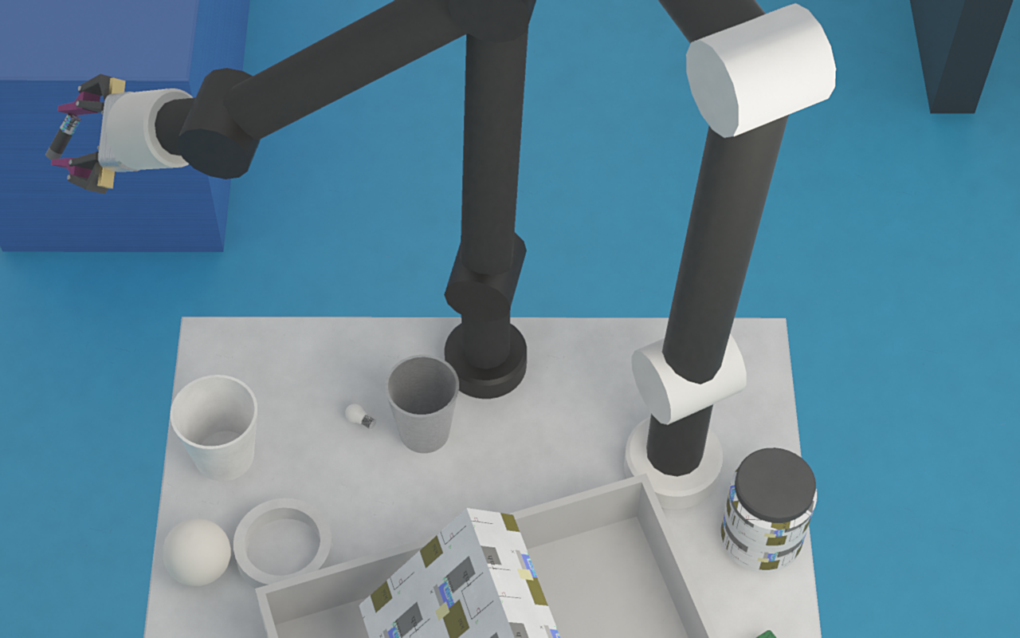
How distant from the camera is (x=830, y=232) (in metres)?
3.090

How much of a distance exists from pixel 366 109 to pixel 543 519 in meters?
1.594

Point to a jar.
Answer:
(768,510)

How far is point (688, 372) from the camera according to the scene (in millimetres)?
1669

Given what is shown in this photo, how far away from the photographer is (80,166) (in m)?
1.748

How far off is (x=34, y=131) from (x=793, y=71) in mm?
1756

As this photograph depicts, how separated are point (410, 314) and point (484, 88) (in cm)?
146.4

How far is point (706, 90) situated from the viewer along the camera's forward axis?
134.2 centimetres

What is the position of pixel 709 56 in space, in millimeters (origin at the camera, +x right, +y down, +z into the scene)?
(146, -192, 1314)

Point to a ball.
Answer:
(196, 552)

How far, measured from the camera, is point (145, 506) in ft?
9.106

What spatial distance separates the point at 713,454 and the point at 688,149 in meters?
1.419

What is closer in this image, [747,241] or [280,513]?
[747,241]

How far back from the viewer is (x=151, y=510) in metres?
2.771

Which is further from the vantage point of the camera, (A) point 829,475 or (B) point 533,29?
(B) point 533,29

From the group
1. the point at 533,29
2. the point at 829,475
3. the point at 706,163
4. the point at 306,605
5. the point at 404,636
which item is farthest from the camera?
the point at 533,29

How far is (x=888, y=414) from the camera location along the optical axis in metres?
2.885

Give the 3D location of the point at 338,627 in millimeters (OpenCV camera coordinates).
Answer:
(-169, 303, 1769)

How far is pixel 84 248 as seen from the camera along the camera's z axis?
119.54 inches
